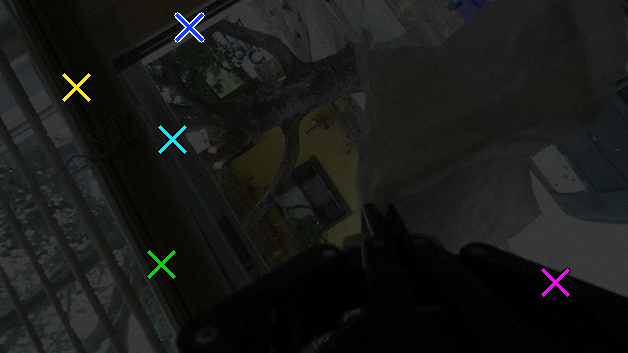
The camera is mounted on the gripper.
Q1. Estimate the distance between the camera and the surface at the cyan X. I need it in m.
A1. 0.305

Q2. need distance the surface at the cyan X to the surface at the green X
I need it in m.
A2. 0.131

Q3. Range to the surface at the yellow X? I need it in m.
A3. 0.222

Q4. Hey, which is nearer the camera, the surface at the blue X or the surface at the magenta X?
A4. surface at the magenta X

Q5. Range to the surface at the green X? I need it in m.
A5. 0.209

